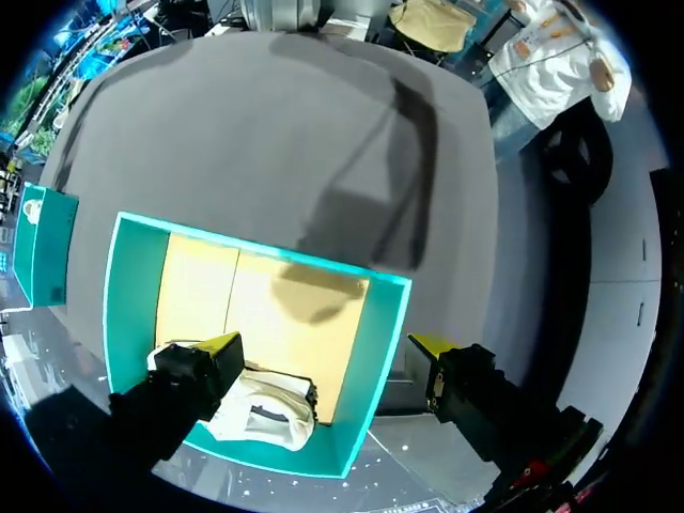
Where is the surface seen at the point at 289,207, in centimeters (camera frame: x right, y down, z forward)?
(-7.4, -7.8, 35.6)

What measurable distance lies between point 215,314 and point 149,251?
154 millimetres

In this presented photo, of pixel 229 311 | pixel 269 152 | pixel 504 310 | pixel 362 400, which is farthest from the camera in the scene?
pixel 504 310

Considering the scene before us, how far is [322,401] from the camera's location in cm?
33.3

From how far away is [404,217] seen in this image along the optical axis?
0.379 m

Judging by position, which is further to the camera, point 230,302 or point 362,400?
point 230,302

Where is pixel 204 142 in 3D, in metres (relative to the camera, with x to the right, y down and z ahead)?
(-0.252, -0.219, 0.345)

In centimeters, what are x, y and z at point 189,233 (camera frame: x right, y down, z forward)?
(-15.4, -2.4, 20.3)

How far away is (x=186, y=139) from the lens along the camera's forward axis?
340 millimetres

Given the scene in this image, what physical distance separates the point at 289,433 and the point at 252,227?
0.327m

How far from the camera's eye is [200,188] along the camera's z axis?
0.339 meters

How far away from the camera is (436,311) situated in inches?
14.78

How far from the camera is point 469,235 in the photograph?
0.395m

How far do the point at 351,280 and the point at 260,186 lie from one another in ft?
0.709

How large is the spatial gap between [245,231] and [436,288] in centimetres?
34.4

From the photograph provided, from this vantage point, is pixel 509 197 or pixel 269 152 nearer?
pixel 269 152

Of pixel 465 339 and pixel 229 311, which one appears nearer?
pixel 229 311

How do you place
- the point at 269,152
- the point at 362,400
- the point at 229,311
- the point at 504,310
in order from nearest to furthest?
the point at 362,400 → the point at 229,311 → the point at 269,152 → the point at 504,310

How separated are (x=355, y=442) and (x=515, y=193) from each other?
62.4cm

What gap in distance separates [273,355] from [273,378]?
40 mm

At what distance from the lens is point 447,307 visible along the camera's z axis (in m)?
0.378

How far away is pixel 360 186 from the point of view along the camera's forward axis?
14.67 inches

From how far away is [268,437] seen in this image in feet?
0.777
